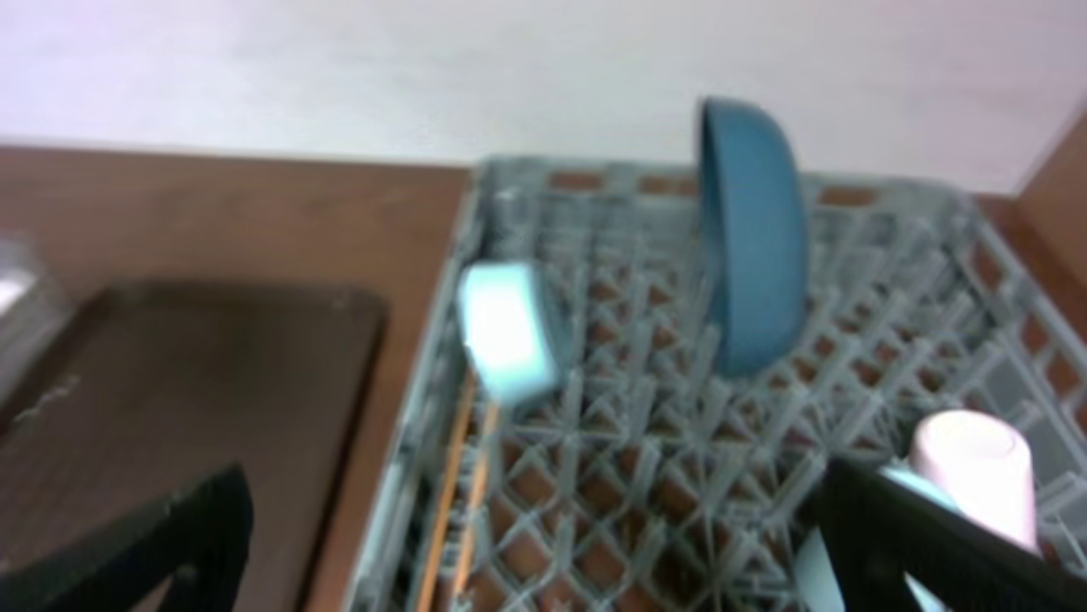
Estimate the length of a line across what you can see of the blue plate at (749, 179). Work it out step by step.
Real size: about 16.6 cm
Opposite edges: (745, 103), (763, 368)
Size in the image = sqrt((763 - 745)^2 + (368 - 103)^2) = 266 px
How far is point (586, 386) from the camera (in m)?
0.478
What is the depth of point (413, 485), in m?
0.360
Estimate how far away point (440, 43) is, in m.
0.626
